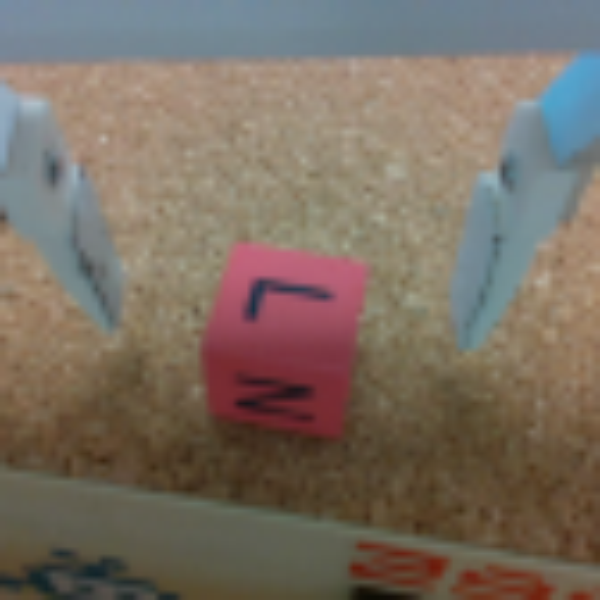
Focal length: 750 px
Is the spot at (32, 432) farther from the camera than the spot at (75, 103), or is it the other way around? The spot at (75, 103).
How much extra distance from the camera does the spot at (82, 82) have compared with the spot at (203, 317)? ~6.7 cm.
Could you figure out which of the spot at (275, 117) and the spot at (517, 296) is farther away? The spot at (275, 117).
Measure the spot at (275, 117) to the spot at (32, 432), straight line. ~14.4 cm.
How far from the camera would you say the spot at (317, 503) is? ~18.9 cm.
